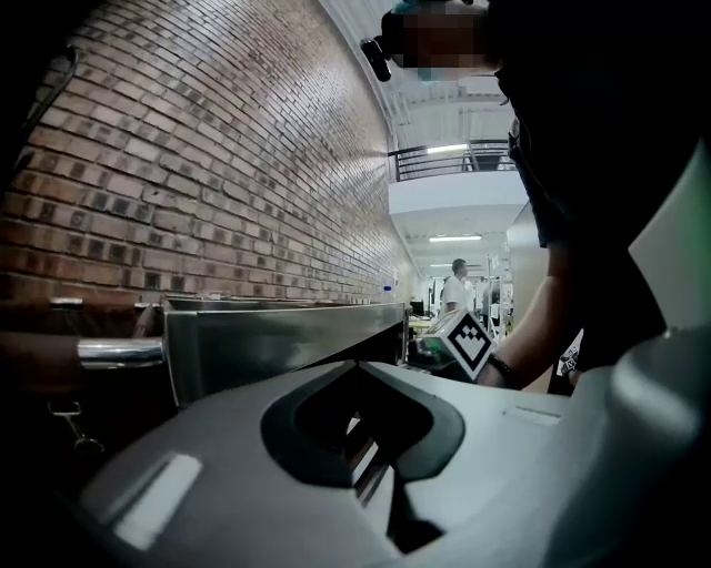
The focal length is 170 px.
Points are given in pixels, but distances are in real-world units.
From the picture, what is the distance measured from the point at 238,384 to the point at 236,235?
1.923 feet

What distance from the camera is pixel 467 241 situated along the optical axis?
3.323 m

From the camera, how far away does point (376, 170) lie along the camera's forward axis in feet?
6.574

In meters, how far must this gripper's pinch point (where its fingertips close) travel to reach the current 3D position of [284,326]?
0.116

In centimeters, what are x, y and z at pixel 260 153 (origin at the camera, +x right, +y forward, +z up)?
(-42.4, 57.2, 57.9)

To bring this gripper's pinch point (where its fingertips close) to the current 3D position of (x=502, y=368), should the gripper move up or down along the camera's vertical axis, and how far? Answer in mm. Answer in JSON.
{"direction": "down", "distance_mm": 52}

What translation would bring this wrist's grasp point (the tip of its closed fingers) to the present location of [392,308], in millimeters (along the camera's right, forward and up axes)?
(116, 449, -33)

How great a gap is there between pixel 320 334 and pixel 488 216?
3279 mm

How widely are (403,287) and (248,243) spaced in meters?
3.400

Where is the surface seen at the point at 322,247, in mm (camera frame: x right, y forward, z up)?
(-208, 1018, 224)

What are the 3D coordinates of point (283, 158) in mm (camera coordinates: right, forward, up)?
(-364, 690, 636)

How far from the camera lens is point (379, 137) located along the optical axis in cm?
225.0

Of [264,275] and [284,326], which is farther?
[264,275]

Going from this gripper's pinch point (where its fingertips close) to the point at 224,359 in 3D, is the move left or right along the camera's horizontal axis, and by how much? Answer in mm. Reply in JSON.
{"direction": "left", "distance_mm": 125}

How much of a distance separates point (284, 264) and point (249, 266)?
0.186 meters

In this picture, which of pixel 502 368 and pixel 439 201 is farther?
pixel 439 201

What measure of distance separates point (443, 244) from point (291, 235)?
3853 millimetres

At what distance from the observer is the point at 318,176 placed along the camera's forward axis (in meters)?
0.950

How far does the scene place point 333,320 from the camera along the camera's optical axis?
0.267m

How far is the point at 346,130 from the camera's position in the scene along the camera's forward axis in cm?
126.2

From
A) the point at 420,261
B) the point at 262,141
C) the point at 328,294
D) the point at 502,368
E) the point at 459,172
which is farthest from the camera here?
the point at 420,261

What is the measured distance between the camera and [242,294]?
0.558 meters

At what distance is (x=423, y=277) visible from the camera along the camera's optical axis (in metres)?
4.941

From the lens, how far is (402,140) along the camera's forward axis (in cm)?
319.5

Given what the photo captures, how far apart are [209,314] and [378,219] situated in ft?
7.000

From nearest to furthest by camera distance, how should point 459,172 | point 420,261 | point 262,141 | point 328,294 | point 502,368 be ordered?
point 502,368
point 262,141
point 328,294
point 459,172
point 420,261

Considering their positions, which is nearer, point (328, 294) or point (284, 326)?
point (284, 326)
